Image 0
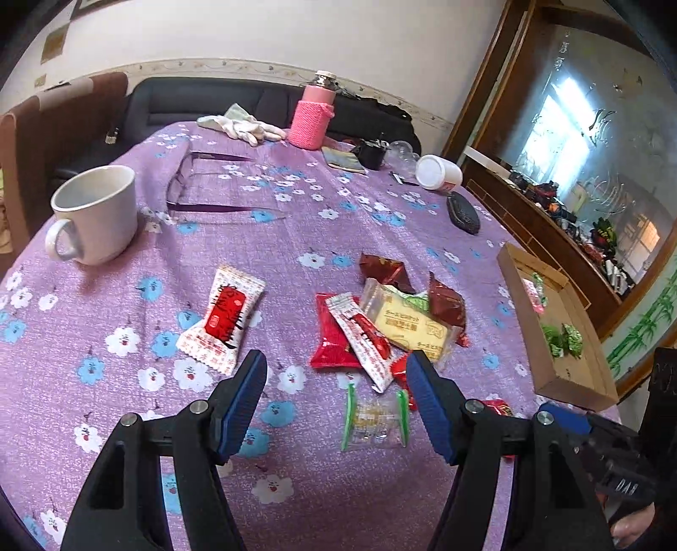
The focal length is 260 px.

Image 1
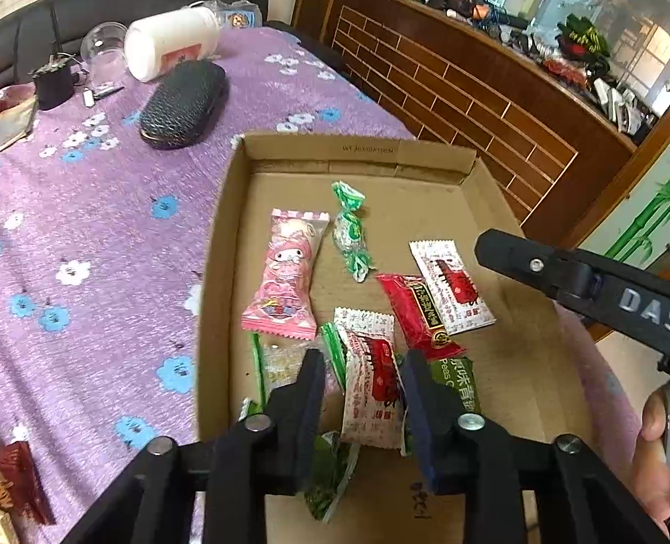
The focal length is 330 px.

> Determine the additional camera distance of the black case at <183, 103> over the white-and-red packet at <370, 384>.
Roughly 4.0 inches farther from the camera.
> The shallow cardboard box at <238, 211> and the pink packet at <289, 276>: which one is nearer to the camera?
The pink packet, it seems.
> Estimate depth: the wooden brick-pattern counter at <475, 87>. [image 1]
27.5 inches, roughly.
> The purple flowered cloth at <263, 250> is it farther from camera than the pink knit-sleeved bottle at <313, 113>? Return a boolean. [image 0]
false
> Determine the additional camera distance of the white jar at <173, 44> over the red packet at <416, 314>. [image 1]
By about 4.1 inches.
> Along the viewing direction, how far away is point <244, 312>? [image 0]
Roughly 6.7 inches.
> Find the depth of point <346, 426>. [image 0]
I'd estimate 5.4 inches.
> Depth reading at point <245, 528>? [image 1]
The depth is 1.7 inches.
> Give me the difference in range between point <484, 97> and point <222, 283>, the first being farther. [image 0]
Estimated 39.3 inches.
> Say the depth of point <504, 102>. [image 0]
Approximately 40.4 inches.
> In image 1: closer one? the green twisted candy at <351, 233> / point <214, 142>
The green twisted candy at <351, 233> is the nearer one.
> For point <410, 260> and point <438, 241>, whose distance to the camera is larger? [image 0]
That's point <438, 241>.
